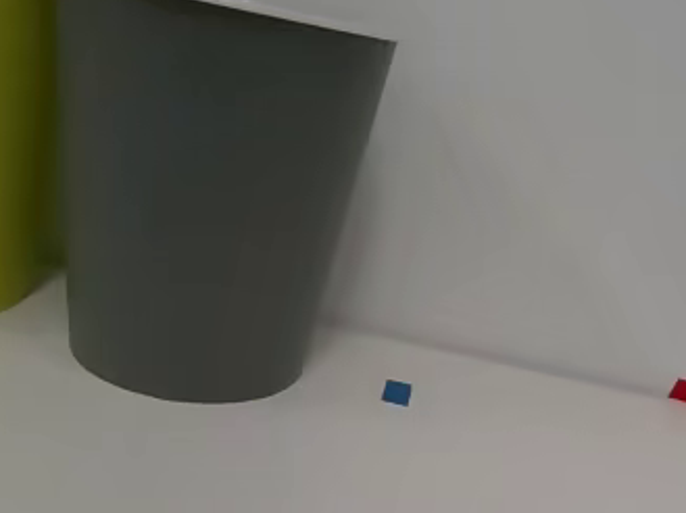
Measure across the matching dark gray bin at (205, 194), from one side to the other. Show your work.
True size ≈ 16.2 cm
Edges: (63, 174), (338, 233)
Size in the image = √((338 - 63)² + (233 - 174)²) = 281 px
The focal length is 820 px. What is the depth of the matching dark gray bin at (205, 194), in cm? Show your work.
Depth = focal length · true size / size in the image = 820 · 16.2 / 281 = 47.3 cm
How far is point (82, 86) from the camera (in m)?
0.429
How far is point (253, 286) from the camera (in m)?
0.478
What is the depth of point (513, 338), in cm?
68.1
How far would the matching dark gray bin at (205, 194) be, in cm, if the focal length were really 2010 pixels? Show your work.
Depth = focal length · true size / size in the image = 2010 · 16.2 / 281 = 115.9 cm
